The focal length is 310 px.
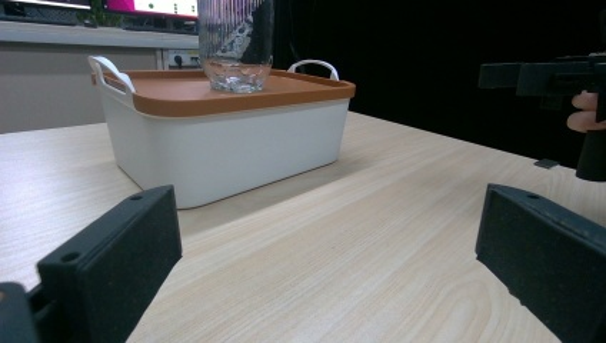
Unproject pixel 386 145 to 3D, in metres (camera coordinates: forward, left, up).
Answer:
(0.496, -0.134, 0.043)

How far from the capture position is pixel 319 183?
0.35m

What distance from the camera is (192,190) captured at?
0.874ft

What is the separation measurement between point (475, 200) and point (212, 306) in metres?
0.29

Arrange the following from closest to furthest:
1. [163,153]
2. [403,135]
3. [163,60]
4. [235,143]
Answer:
[163,153]
[235,143]
[403,135]
[163,60]

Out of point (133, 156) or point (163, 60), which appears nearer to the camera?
point (133, 156)

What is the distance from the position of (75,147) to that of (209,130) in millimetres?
240

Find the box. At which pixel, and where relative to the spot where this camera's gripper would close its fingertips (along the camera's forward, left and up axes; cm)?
[229, 146], offset (16.0, 7.4, 3.0)

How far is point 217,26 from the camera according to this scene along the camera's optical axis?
0.986ft

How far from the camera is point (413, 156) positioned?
1.492 feet

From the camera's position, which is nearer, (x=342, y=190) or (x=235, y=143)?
(x=235, y=143)

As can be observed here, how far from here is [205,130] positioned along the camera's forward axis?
9.85 inches

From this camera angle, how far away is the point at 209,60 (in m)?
0.32

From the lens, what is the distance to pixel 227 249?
0.23 meters

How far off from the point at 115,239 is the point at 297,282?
16.5cm

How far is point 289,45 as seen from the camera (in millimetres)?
1098

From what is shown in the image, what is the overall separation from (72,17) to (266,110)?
5.921 ft

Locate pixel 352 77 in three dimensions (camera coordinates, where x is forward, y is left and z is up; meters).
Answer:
(0.917, -0.146, 0.277)
